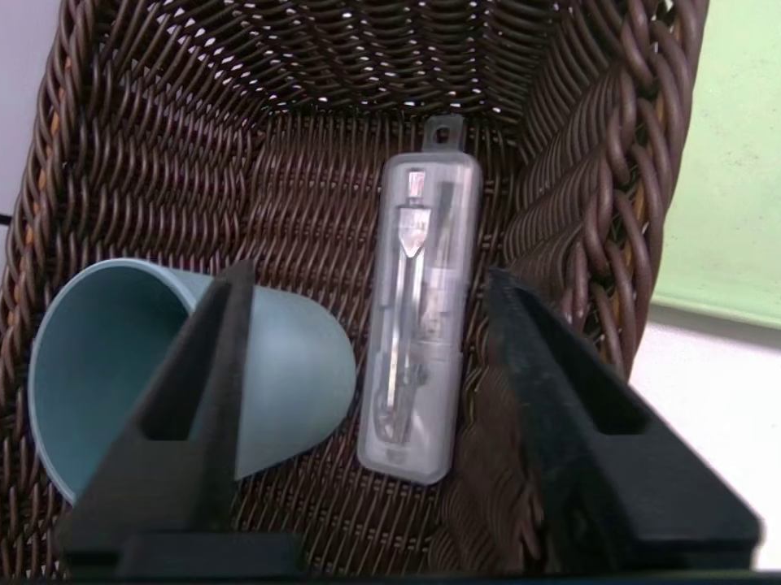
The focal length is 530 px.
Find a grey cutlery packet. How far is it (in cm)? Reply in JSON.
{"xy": [421, 324], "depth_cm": 21.5}
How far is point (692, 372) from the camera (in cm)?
19.1
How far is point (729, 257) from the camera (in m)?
0.19
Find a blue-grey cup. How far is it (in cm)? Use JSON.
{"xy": [293, 374], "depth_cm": 17.4}
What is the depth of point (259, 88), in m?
0.24
